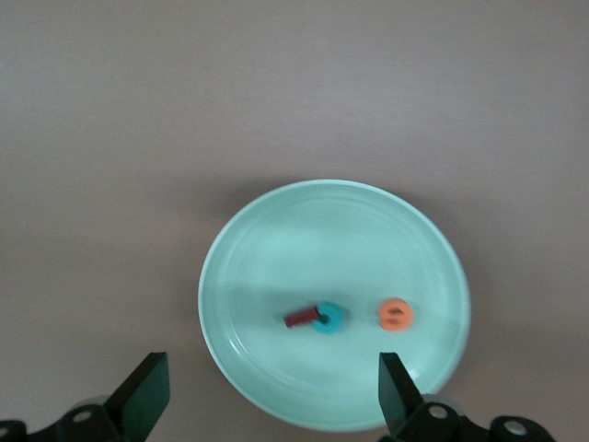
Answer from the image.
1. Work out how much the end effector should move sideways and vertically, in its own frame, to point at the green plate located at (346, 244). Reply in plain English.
The in-plane displacement from the gripper axis to the green plate located at (346, 244) amounts to 1.9 inches right and 1.5 inches up.
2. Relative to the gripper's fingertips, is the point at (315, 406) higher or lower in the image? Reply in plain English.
In the image, the point at (315, 406) appears lower than the gripper's fingertips.
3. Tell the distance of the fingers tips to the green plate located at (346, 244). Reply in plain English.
From the fingertips, the distance to the green plate comes to 4.9 inches.
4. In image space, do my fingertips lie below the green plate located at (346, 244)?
Yes.
